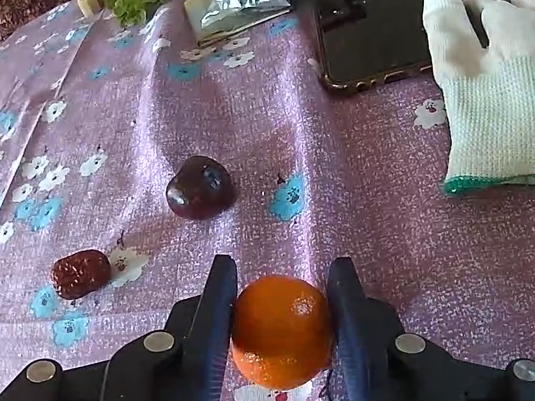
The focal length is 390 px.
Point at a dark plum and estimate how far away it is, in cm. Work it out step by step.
Pixel: (200, 187)
Opposite edges: (170, 208), (227, 170)
Size in the image = sqrt((227 - 170)^2 + (208 - 170)^2) = 69 px
Actual size ≈ 3.0 cm
Distance = focal length * actual size / size in the image = 390 * 3.0 / 69 = 17.0 cm
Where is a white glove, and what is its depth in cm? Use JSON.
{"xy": [518, 88], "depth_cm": 13.1}
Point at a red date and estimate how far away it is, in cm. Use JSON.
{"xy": [79, 272], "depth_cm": 16.2}
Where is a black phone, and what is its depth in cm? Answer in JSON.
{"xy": [368, 10], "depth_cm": 22.6}
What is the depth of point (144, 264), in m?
0.170
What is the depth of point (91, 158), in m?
0.240
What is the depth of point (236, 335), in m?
0.103
